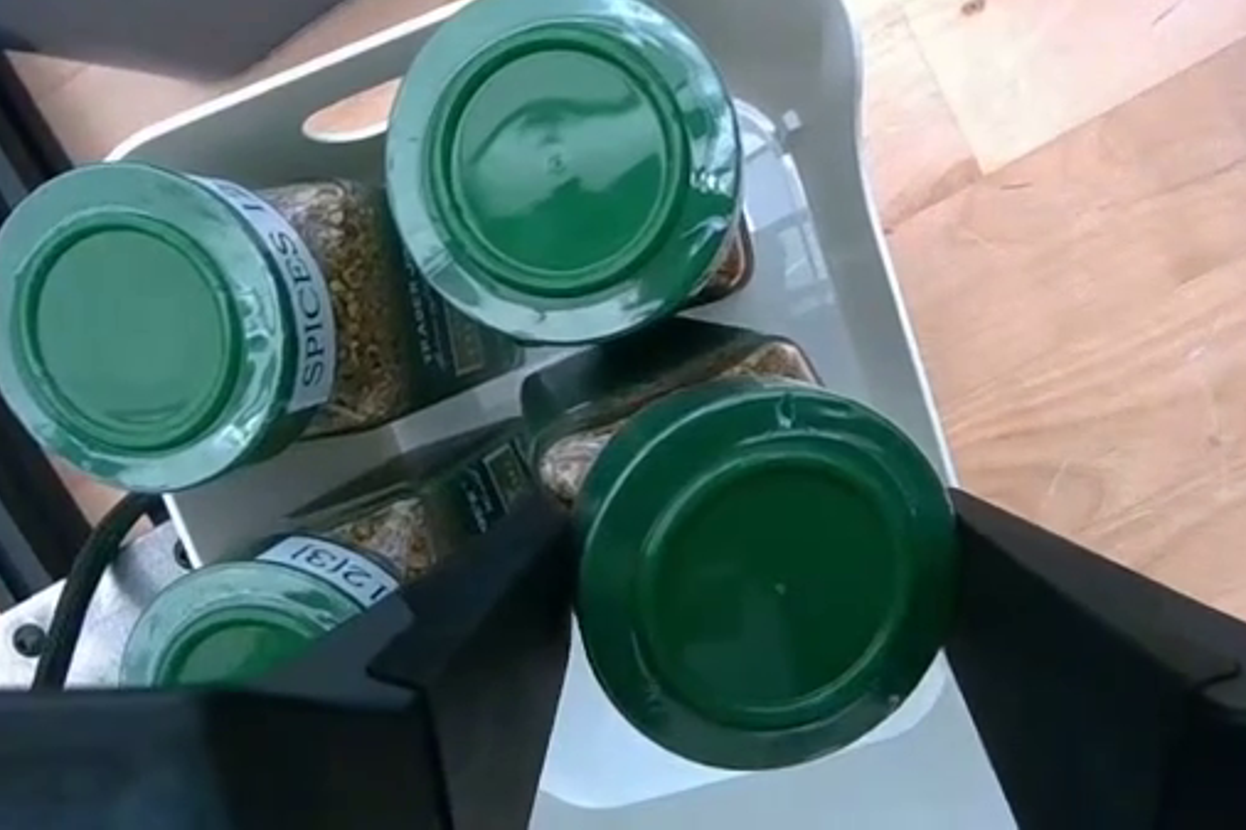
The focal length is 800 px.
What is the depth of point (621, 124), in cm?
9.3
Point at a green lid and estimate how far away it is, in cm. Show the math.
Pixel: (611, 587)
Opposite edges: (765, 375), (765, 767)
Size in pixels = 767 − 375 = 392 px
Actual size ≈ 4.5 cm
Distance from the camera = focal length × actual size ÷ size in pixels = 800 × 4.5 ÷ 392 = 9.2 cm
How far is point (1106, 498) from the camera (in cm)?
20.6
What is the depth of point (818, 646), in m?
0.090
